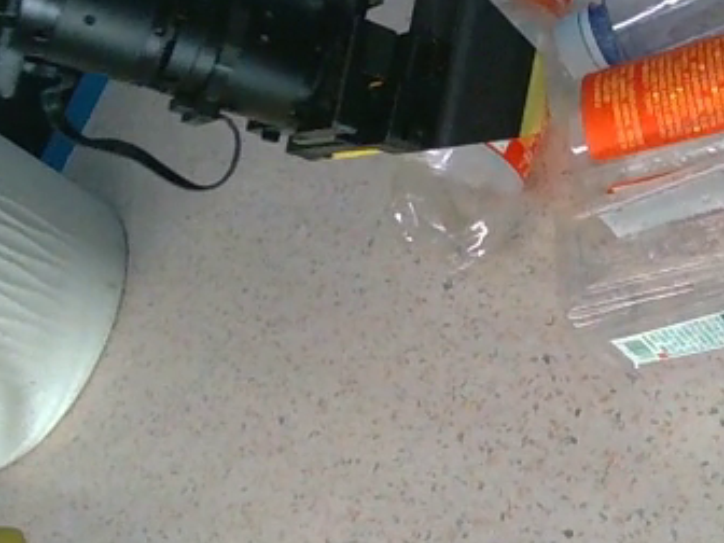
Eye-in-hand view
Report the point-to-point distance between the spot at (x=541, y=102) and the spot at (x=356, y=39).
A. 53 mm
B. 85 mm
B
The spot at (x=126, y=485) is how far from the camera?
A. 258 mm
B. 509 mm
B
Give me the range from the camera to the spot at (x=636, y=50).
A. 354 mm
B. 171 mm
A
